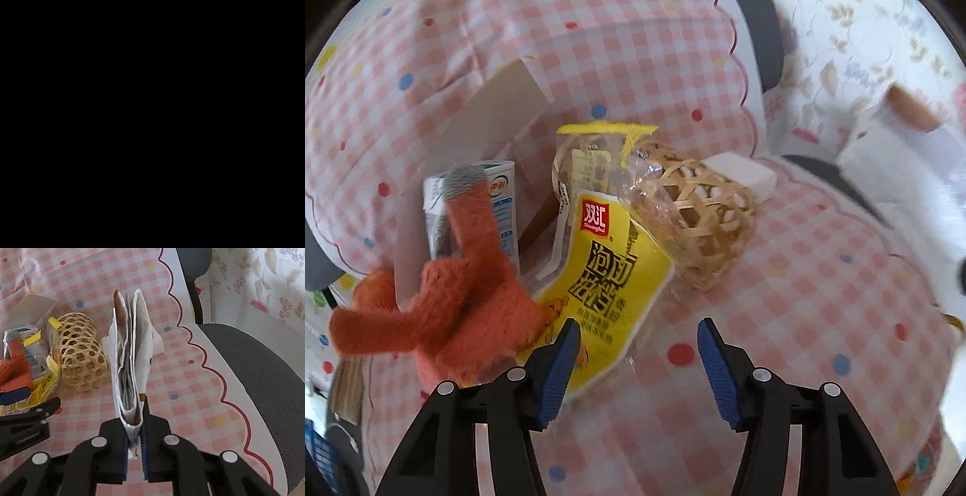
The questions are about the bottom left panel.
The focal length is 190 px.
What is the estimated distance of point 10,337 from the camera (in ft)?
0.82

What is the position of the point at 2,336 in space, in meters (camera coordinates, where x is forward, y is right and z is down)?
(0.273, -0.287, -0.065)

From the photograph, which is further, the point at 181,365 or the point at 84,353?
the point at 181,365

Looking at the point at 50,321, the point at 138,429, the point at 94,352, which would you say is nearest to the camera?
the point at 138,429

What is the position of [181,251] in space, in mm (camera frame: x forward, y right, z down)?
(310, 62, -230)

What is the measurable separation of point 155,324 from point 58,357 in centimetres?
21.3

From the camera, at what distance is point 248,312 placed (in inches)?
21.03

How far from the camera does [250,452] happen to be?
16.0 centimetres

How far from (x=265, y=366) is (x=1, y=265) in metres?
0.51

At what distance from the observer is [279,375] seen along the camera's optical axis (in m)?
0.22

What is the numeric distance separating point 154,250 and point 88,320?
7.31 inches

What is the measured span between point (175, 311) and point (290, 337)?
1.096 ft

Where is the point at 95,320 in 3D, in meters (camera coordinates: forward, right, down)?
(0.365, -0.116, -0.106)

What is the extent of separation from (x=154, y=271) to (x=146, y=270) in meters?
0.02

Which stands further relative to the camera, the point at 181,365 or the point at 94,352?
the point at 181,365

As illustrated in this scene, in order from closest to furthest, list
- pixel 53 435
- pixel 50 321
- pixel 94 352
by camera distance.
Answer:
pixel 53 435 < pixel 94 352 < pixel 50 321

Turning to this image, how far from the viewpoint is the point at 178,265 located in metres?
0.32

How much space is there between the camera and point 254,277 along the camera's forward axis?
43.8 centimetres

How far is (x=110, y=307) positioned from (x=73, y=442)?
0.875ft

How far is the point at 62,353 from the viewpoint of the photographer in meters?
0.24

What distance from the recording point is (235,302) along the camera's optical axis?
0.57 metres

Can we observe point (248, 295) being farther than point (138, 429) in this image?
Yes

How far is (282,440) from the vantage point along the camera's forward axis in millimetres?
157
